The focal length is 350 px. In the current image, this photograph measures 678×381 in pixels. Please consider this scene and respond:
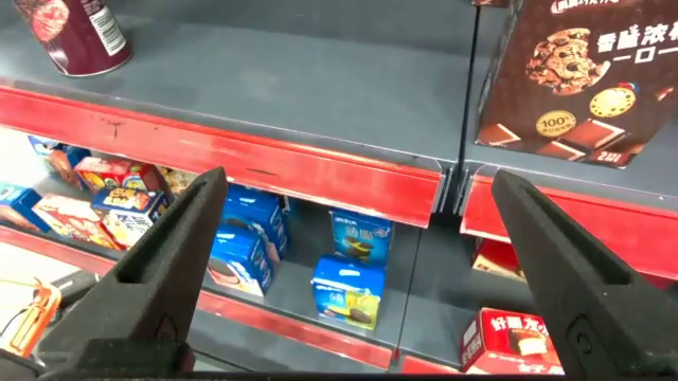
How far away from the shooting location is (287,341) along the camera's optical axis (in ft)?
2.280

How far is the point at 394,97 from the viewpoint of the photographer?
270 millimetres

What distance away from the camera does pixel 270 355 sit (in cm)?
69.3

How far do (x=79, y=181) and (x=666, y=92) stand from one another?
88.7 centimetres

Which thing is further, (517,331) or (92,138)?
(517,331)

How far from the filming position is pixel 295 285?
65.1 centimetres

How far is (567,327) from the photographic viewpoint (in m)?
0.084

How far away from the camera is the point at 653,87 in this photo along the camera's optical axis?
0.169 metres

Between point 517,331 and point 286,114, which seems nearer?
point 286,114

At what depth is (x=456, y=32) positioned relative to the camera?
327 mm

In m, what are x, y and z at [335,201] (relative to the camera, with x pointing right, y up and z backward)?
(-0.002, -0.009, -0.264)

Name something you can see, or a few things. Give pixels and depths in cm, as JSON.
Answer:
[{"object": "lower-shelf packs", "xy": [350, 286], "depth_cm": 49.2}]

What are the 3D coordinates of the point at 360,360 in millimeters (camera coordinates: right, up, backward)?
(43, -317, -640)

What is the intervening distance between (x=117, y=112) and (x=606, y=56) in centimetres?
33.0

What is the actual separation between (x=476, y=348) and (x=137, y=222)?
59.2 cm

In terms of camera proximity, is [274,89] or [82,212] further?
[82,212]

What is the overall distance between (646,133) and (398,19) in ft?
0.795

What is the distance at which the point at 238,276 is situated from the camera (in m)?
0.595
